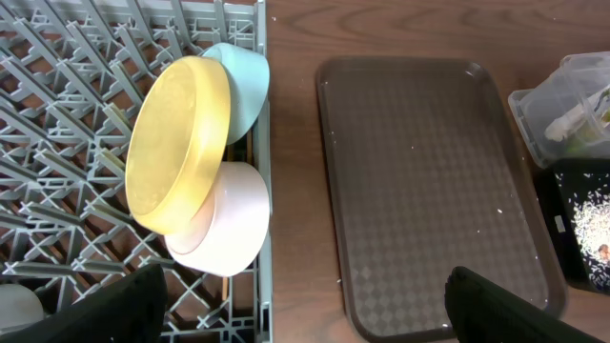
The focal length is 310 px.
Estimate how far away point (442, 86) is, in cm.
50.4
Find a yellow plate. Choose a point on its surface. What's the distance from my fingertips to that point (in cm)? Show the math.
Where the fingertips would meet: pixel (304, 281), depth ≈ 9.5 cm
Yellow plate: pixel (178, 137), depth ≈ 26.2 cm
Forward = object depth − fingertip depth = 26.2 − 9.5 = 16.7 cm
Right of the fingertips ≈ -10.8 cm
Down from the fingertips ≈ -6.3 cm
Total distance = √(forward² + right² + down²) = √(16.7² + (-10.8)² + (-6.3)²) = 20.9 cm
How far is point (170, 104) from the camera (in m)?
0.289
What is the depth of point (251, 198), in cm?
28.2
